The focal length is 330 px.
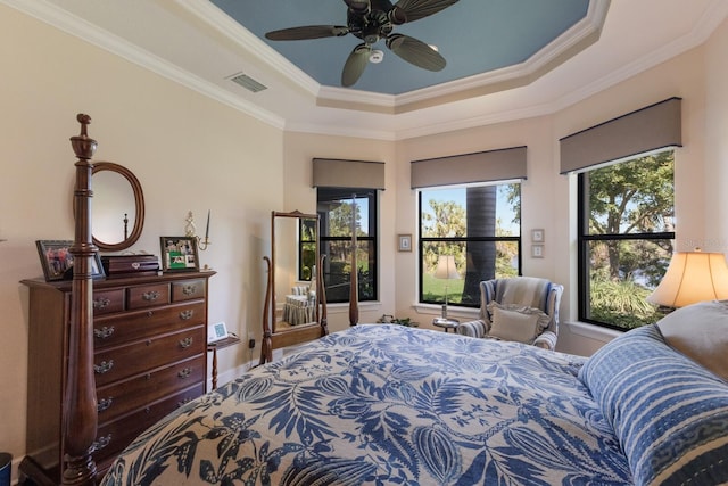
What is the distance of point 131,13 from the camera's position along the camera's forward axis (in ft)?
6.72

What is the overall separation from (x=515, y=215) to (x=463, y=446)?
323 cm

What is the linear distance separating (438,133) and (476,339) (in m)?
2.75

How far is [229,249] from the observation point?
320cm

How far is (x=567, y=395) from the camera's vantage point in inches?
48.0

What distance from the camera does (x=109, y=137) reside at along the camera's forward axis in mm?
2287

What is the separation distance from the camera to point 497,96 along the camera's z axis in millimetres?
3219

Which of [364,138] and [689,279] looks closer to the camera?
[689,279]

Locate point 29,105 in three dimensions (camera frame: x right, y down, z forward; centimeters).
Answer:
(-196, -81, 192)

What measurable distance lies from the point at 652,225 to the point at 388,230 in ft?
8.30

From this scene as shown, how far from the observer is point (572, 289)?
321 cm

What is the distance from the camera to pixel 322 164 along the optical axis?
12.7ft

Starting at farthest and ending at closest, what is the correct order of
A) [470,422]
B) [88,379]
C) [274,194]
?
[274,194]
[88,379]
[470,422]

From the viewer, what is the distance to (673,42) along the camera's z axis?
2328 mm

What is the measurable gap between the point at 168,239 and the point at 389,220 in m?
2.49

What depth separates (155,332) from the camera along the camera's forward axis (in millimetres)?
2074

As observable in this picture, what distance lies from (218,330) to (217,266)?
1.93ft

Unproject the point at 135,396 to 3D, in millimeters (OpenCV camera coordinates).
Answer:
(-1364, 919, 1958)

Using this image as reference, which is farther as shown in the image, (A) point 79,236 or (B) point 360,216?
(B) point 360,216

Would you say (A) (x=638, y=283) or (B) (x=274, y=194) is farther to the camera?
(B) (x=274, y=194)

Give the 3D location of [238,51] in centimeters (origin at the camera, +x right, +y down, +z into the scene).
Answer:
(-97, -147, 252)

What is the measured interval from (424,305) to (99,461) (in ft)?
10.3

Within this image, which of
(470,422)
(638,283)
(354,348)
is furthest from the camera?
(638,283)
